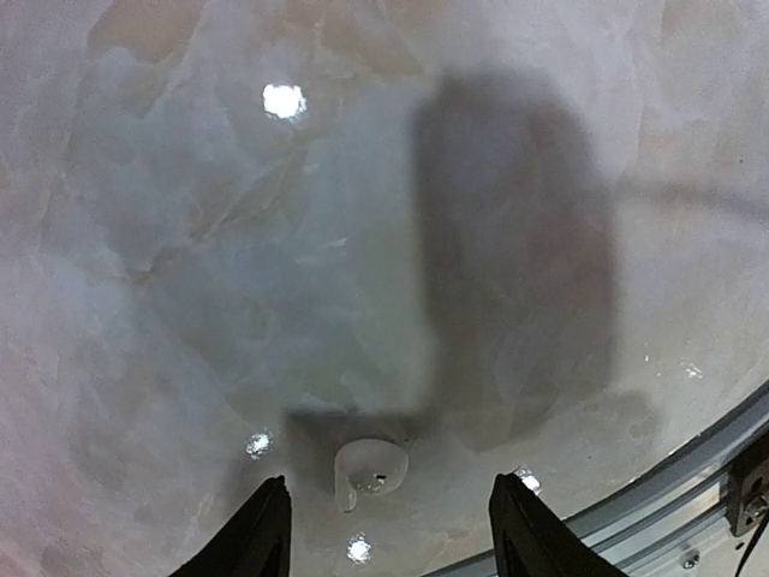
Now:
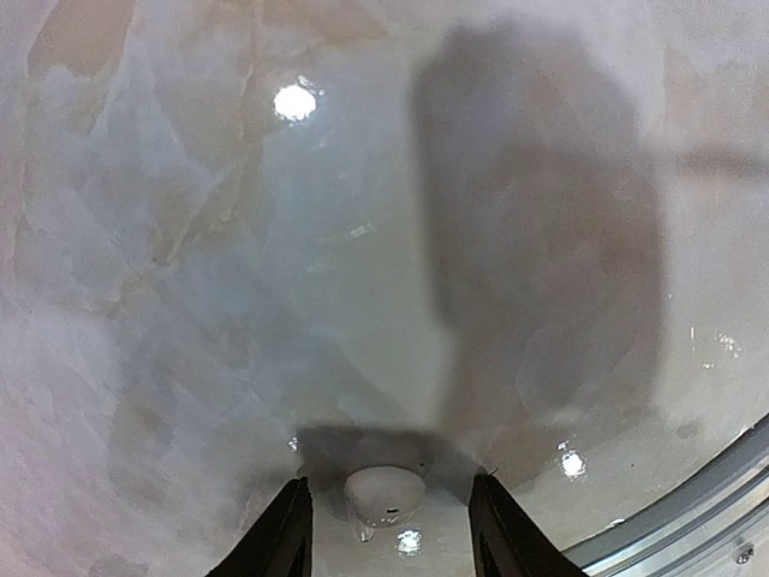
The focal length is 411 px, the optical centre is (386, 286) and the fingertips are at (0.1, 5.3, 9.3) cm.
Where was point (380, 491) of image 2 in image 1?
[369, 462]
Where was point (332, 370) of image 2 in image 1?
[339, 347]
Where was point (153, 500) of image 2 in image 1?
[145, 467]
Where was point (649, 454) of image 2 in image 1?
[604, 449]
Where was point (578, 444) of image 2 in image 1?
[542, 432]
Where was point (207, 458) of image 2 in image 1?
[208, 424]
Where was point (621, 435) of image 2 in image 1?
[580, 427]
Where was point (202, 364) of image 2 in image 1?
[221, 334]
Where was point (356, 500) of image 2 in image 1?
[345, 469]
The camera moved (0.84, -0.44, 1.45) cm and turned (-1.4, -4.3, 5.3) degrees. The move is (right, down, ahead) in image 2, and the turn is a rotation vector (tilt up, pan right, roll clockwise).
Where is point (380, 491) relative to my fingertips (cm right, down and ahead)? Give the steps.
In image 1: (369, 462)
Lens distortion: too large to triangulate
Depth ≈ 8.7 cm
Right of the camera ≈ -0.1 cm
Down from the camera ≈ 4.7 cm
From the fingertips = (right, down, depth) − fingertips = (-0.1, 4.7, 8.7) − (0.1, 5.3, 9.3) = (-0.2, -0.6, -0.6) cm
Is that point where the fingertips would close? yes
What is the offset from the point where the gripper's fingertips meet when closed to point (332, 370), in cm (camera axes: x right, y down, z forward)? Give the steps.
In image 1: (339, 347)
Lens distortion: small
Without the rotation = (339, 347) rotated by (1.4, 4.3, -5.3) degrees = (375, 339)
Parallax in x = 375 − 332 = 43 px
Pixels from centre = 375 − 386 = -11 px
Depth = (focal length × move right − pixels from centre × move ahead) ÷ parallax = (411 × 0.84 − (-11) × 1.45) ÷ 43 = (345.24 − (-15.95)) ÷ 43 = 361.19 ÷ 43 = 8.4 cm
Right of the camera = (x − centre x) × depth ÷ focal length = (332 − 386) × 8.4 ÷ 411 = -1.1 cm
Down from the camera = (y − centre y) × depth ÷ focal length = (370 − 286) × 8.4 ÷ 411 = 1.7 cm
From the fingertips = (right, down, depth) − fingertips = (-1.1, 1.7, 8.4) − (0.1, 5.3, 9.3) = (-1.2, -3.6, -0.9) cm
Is that point where the fingertips would close? no
